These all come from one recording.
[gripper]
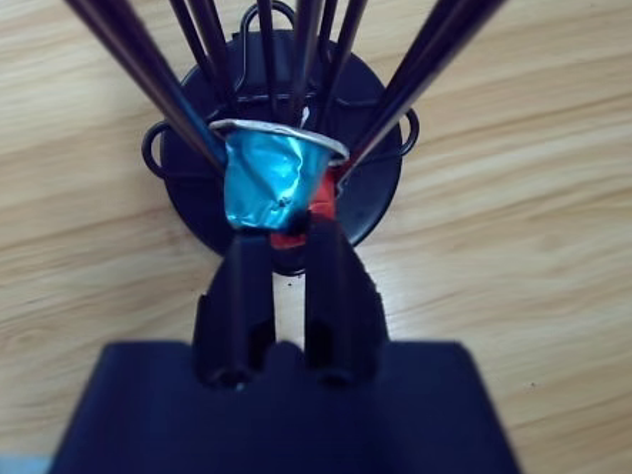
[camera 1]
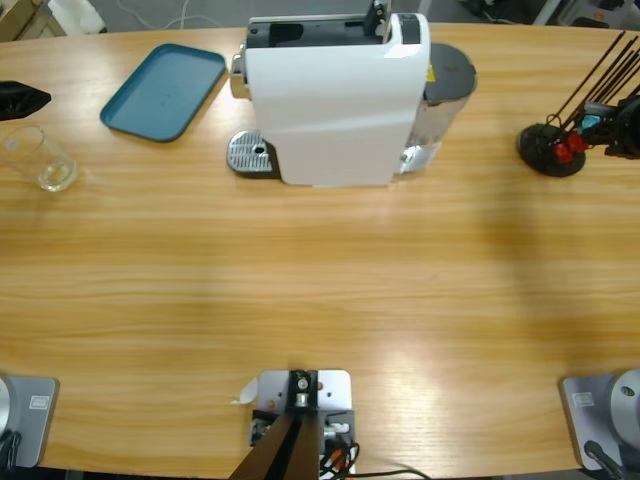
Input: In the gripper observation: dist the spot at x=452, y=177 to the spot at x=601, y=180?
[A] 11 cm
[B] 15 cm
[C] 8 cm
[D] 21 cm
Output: C
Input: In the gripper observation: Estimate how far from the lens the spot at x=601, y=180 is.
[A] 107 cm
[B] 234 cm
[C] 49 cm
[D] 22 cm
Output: D
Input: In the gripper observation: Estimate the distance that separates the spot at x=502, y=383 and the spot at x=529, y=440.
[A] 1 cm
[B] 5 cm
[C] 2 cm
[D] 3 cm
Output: D
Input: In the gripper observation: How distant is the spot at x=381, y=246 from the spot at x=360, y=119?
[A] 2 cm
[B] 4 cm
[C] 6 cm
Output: C
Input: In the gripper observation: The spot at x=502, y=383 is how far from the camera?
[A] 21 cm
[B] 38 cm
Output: A
